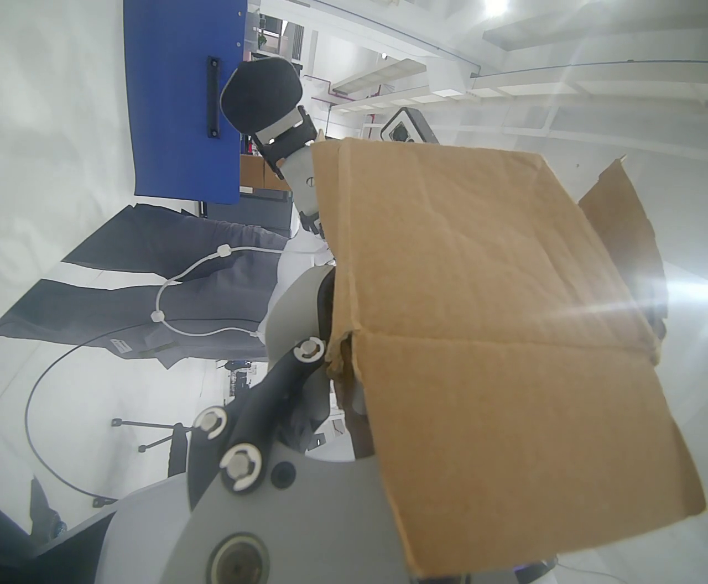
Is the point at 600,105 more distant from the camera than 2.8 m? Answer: yep
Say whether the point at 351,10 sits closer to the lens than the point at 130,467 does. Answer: nope
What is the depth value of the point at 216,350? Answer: 0.67 m
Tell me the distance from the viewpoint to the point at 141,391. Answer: 2.12 m
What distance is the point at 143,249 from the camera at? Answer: 0.75 m
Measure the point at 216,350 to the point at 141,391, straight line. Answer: 2.09 m
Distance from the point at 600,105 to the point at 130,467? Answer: 8.36 m
